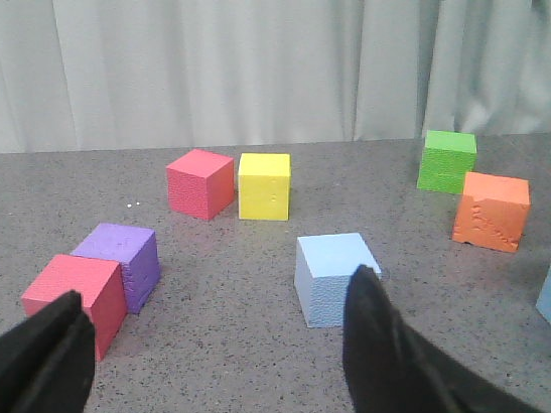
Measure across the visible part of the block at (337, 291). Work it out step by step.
Physical size: about 8.2 cm
Edges: (334, 235), (340, 325)
Size in pixels = sqrt((340 - 334)^2 + (325 - 235)^2) = 90 px
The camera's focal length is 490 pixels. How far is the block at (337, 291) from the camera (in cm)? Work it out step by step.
Distance = focal length * physical size / size in pixels = 490 * 8.2 / 90 = 44.6 cm
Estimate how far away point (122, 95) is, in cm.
75.4
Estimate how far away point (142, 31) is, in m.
0.711
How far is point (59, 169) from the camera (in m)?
0.739
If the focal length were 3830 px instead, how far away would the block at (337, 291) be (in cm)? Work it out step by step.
Distance = focal length * physical size / size in pixels = 3830 * 8.2 / 90 = 349.0 cm
